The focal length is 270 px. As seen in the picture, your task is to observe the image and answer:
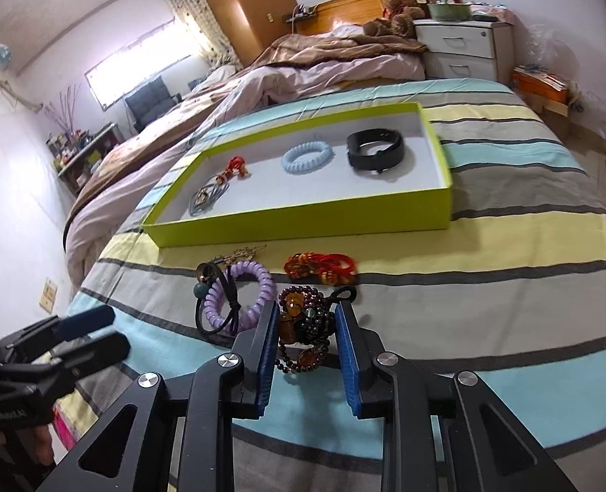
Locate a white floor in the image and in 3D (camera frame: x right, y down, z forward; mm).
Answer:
[305, 188], at (2, -51, 234)

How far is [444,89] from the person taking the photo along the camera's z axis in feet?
0.99

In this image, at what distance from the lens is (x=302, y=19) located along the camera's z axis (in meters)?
1.70

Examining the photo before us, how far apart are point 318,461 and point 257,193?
22.8cm

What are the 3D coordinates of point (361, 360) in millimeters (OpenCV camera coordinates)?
(19, 37, 78)

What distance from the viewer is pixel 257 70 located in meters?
0.77

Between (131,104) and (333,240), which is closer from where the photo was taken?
(333,240)

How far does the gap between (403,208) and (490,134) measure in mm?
165

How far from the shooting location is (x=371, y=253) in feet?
0.54

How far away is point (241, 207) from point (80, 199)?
2.781ft

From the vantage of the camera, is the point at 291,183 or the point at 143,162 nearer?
the point at 291,183

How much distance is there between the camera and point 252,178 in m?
0.28

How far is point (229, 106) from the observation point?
0.71m

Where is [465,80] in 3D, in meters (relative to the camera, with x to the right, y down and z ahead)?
(0.252, -0.256, 0.296)

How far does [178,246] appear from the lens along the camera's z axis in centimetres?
24.6

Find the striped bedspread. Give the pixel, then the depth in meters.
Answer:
(501, 264), 0.124 meters

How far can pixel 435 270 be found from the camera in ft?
0.46

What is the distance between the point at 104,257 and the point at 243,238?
9.65 inches

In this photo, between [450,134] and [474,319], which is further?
[450,134]

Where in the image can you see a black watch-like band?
(375, 149)

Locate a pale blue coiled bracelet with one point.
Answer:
(307, 155)

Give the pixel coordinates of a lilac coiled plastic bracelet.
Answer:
(242, 293)
